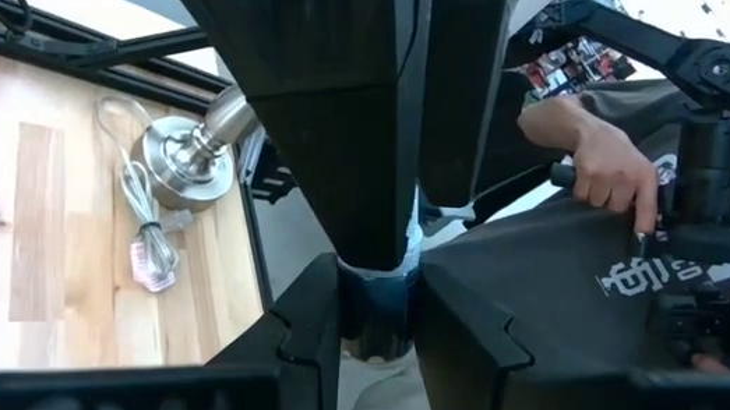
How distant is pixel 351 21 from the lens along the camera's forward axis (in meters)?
0.061

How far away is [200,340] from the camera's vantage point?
0.496 metres

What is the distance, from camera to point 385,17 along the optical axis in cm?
6.0

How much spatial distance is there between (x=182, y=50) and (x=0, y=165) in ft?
0.767

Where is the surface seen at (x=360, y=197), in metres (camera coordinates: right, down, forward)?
(-0.001, -0.001, 0.078)

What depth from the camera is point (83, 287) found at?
430 millimetres

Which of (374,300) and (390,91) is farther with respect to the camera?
(374,300)

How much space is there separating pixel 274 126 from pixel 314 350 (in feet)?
0.119

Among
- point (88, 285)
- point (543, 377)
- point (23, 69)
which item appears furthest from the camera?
point (23, 69)

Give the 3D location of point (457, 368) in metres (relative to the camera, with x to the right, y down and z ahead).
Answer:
(0.016, 0.028, 0.079)

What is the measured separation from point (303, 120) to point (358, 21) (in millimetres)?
18

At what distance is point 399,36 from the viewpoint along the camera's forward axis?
0.063 meters

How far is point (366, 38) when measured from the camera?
6.2 cm

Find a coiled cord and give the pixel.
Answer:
[150,216]

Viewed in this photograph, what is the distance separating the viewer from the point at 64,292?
415 millimetres

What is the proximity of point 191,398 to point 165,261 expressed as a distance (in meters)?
0.478

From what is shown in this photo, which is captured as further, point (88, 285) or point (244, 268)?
point (244, 268)

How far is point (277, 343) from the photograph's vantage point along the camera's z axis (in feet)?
0.209
